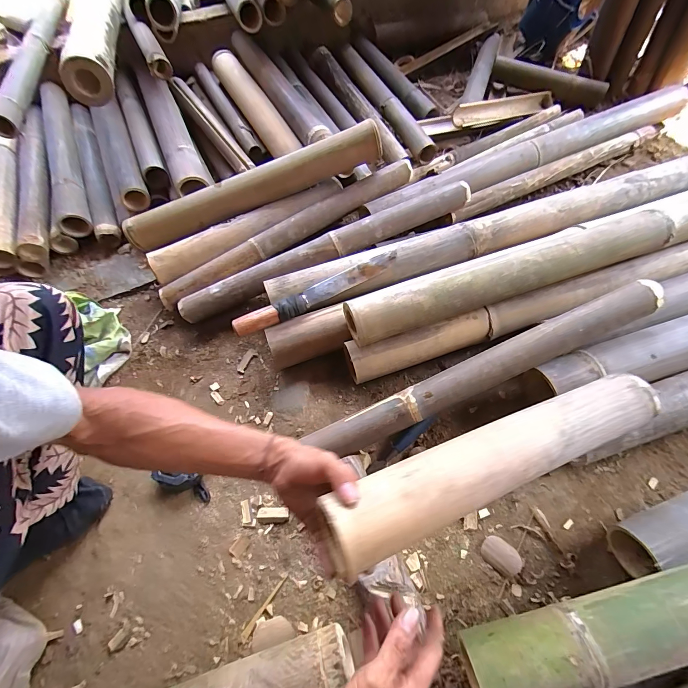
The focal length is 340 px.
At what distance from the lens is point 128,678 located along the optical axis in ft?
1.528

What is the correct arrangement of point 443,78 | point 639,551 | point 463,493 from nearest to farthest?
1. point 463,493
2. point 639,551
3. point 443,78

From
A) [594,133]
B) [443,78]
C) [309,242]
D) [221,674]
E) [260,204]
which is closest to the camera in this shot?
[221,674]

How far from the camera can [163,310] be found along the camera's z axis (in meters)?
0.760

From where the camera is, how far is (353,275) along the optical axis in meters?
0.655

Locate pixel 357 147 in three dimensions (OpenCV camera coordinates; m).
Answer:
(0.030, -0.429, 0.736)

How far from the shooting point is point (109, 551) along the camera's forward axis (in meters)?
0.532

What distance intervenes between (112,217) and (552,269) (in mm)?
980

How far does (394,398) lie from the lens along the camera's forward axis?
56.4 centimetres

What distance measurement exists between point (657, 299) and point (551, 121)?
72.1 centimetres

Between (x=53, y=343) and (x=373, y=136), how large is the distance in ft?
2.256

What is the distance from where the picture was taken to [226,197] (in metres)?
0.759

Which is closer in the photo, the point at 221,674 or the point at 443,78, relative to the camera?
the point at 221,674

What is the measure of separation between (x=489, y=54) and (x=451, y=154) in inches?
20.97

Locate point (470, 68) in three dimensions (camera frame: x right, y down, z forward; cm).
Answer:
(44.7, -97.8, 119.7)

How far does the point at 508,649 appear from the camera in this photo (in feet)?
1.204

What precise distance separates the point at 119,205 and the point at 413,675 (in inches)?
40.18

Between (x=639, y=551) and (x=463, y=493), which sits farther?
(x=639, y=551)

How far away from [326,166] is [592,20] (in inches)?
44.52

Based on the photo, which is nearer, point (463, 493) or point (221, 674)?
point (463, 493)

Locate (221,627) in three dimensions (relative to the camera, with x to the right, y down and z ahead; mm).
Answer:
(-175, 407, 484)

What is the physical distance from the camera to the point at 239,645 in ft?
1.545

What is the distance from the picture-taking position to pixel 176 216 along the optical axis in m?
0.771
